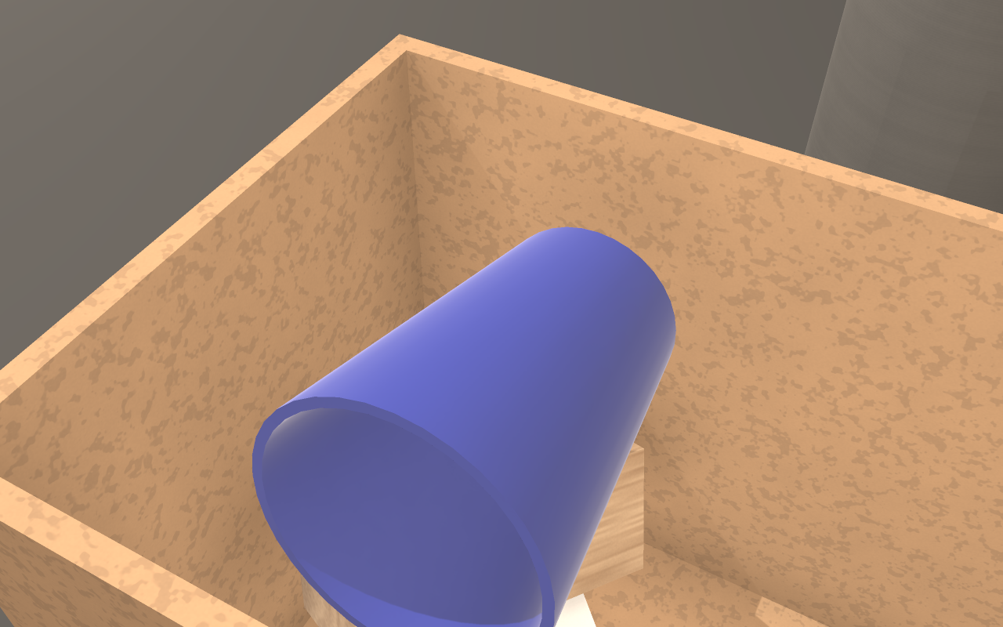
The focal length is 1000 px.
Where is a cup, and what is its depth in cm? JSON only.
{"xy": [505, 408], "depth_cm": 22.0}
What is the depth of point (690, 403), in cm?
37.3
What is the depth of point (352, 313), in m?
0.361
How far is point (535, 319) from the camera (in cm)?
24.8
